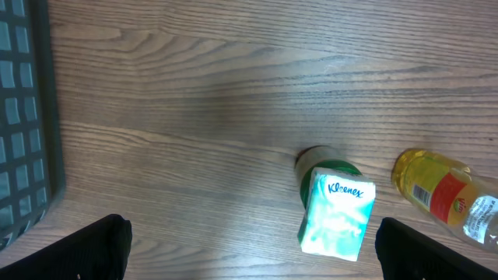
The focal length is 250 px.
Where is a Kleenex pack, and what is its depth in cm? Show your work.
Position in the image: (341, 198)
Edge pixels: (328, 255), (345, 172)
Span in the image = √((345 − 328)² + (255 − 172)²) = 85 px
Real span ≈ 7.7 cm
Depth = focal length × real span / span in the image = 250 × 7.7 / 85 = 22.6 cm
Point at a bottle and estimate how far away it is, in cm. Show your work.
Position in the image: (436, 182)
Edge pixels: (438, 222), (467, 166)
Span in the image = √((467 − 438)² + (222 − 166)²) = 63 px
Real span ≈ 5.9 cm
Depth = focal length × real span / span in the image = 250 × 5.9 / 63 = 23.4 cm
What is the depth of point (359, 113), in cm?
30.6
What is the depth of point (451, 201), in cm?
22.0
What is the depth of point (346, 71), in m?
0.297
